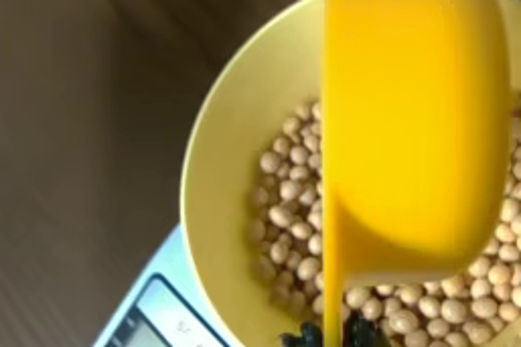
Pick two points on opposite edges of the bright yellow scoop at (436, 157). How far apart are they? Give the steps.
Real span ≈ 2.9 cm
Edges: (325, 154), (505, 160)
Apparent span = √((505 − 325)² + (160 − 154)²) = 180 px
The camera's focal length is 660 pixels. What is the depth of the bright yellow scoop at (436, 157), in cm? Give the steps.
Depth = focal length × real span ÷ apparent span = 660 × 2.9 ÷ 180 = 10.6 cm
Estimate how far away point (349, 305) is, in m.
0.200
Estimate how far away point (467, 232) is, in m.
0.099
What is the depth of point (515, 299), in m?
0.187
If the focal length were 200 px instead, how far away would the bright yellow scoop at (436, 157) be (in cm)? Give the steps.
Depth = focal length × real span ÷ apparent span = 200 × 2.9 ÷ 180 = 3.2 cm
